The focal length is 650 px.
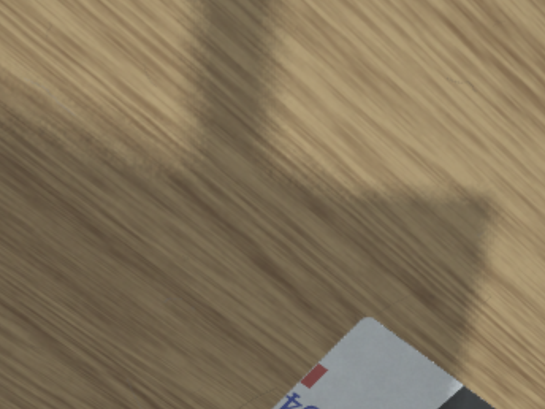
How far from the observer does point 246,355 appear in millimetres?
212

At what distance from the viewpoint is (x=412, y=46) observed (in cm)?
18.2

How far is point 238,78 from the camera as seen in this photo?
181mm

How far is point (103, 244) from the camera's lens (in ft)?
0.636

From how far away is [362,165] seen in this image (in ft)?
0.631

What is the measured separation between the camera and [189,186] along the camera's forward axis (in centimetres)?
19.0

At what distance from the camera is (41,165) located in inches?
7.23

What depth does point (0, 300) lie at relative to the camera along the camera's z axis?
0.197 m
